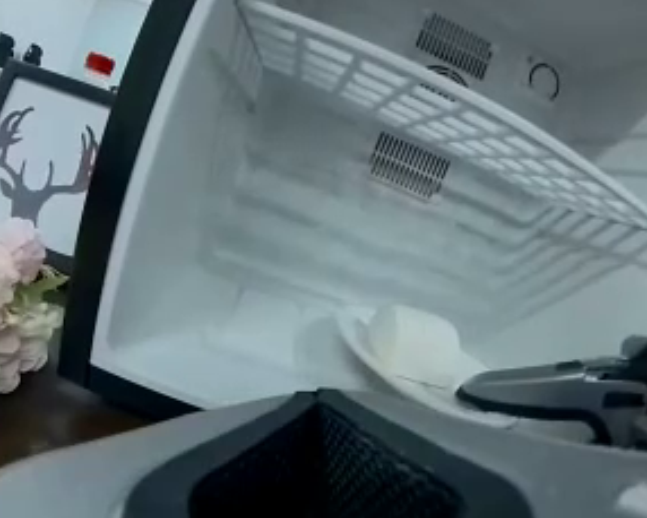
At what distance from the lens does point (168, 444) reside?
76 millimetres

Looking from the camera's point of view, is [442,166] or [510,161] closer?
[510,161]

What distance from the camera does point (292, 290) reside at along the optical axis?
383mm

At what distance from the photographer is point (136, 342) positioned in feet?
0.628

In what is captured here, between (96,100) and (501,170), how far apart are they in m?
0.416

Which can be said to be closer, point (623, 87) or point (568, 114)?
point (623, 87)

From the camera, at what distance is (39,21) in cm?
297.3

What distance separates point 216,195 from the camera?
0.293m

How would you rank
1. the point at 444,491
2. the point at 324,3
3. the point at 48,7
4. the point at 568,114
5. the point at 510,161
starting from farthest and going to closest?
the point at 48,7 → the point at 568,114 → the point at 324,3 → the point at 510,161 → the point at 444,491

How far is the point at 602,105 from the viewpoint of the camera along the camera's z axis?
0.988 feet

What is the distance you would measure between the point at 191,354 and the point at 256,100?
233 millimetres

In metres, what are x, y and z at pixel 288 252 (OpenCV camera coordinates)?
(-0.039, -0.007, 0.380)

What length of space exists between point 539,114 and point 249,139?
34.7cm

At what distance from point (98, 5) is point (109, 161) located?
5.414 meters

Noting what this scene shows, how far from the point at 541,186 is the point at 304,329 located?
0.862ft

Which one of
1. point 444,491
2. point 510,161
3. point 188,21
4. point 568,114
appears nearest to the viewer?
point 444,491

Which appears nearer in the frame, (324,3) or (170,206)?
(170,206)

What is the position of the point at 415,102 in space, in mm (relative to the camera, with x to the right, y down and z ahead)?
(64, -107, 216)

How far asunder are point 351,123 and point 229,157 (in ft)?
0.459

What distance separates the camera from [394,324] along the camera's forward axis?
0.760 feet

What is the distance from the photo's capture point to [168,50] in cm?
13.2

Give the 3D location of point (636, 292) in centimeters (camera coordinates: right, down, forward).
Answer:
(26.5, 3.5, 23.1)

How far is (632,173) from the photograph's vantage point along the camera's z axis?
0.256 m
